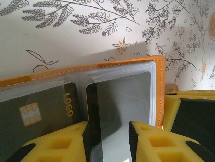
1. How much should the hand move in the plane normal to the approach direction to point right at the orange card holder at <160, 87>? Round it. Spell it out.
four centimetres right, one centimetre up
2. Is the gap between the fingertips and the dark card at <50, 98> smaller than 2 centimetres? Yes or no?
no
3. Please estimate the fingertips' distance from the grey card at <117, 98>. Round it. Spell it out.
two centimetres
